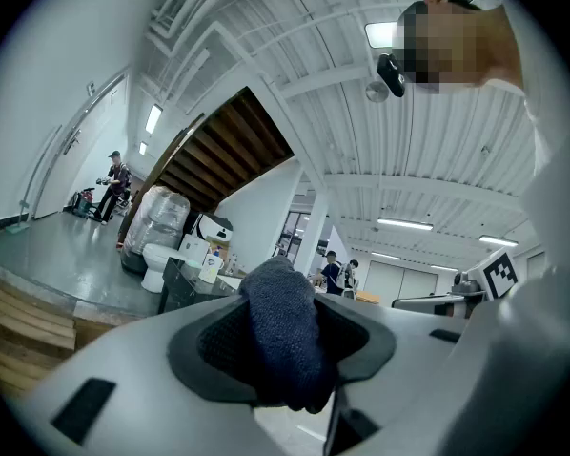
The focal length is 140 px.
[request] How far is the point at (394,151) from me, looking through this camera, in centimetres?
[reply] 157.8
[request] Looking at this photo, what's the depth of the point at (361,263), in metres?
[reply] 4.933
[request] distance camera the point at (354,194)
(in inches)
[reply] 112.4
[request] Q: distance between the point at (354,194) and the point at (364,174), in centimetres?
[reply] 66.7
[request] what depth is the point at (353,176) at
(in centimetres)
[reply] 230.6
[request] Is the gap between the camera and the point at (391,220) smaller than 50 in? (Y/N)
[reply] N.
